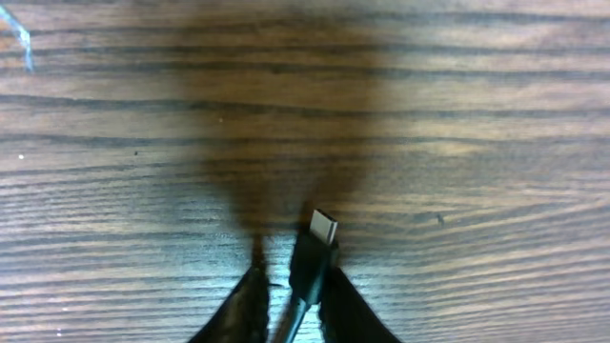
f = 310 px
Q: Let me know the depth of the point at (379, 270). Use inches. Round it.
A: 4
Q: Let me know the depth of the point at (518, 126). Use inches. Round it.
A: 3
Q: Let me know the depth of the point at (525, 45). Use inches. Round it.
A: 3
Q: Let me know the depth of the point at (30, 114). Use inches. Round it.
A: 3
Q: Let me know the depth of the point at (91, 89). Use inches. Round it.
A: 3
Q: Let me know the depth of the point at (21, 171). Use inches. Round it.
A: 3
